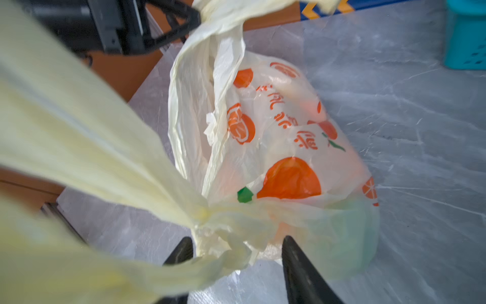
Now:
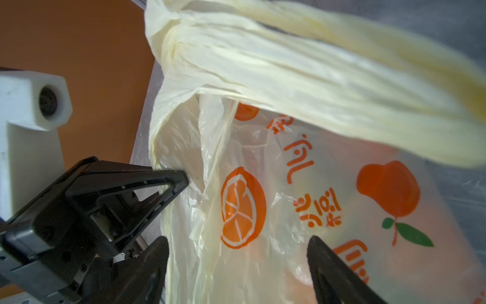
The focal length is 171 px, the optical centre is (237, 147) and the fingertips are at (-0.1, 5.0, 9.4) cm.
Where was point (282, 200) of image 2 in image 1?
[266, 119]
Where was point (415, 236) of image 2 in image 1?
[338, 146]
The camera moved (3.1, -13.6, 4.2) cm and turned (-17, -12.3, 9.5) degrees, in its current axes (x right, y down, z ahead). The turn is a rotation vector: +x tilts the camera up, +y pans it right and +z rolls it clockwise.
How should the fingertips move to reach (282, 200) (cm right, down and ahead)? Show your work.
In image 1: (266, 119)
Lens distortion: small
With the camera's turn undone = (266, 119) rotated by (17, 12.3, -9.5) degrees = (301, 50)
Parallax in y = 50 - 200 = -150 px
Pixels from centre = 50 - 147 = -97 px
Depth = (focal length × move down - pixels from centre × move ahead) / parallax = (171 × (-13.6) - (-97) × 4.2) / (-150) = (-2325.6 - (-407.4)) / (-150) = -1918.2 / (-150) = 12.8 cm
Right of the camera ≈ 3.4 cm
Down from the camera ≈ 3.8 cm
From the fingertips = (right, down, depth) - fingertips = (3.4, 3.8, 12.8) - (-0.1, 5.0, 9.4) = (3.5, -1.2, 3.4) cm
Would the fingertips close on that exact spot? no
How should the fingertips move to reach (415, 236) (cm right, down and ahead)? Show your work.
In image 1: (338, 146)
Lens distortion: small
With the camera's turn undone = (338, 146) rotated by (17, 12.3, -9.5) degrees = (399, 63)
Parallax in y = 63 - 236 = -173 px
Pixels from centre = 63 - 147 = -84 px
Depth = (focal length × move down - pixels from centre × move ahead) / parallax = (171 × (-13.6) - (-84) × 4.2) / (-173) = (-2325.6 - (-352.8)) / (-173) = -1972.8 / (-173) = 11.4 cm
Right of the camera ≈ 12.0 cm
Down from the camera ≈ 5.6 cm
From the fingertips = (right, down, depth) - fingertips = (12.0, 5.6, 11.4) - (-0.1, 5.0, 9.4) = (12.1, 0.6, 2.0) cm
Would the fingertips close on that exact spot? no
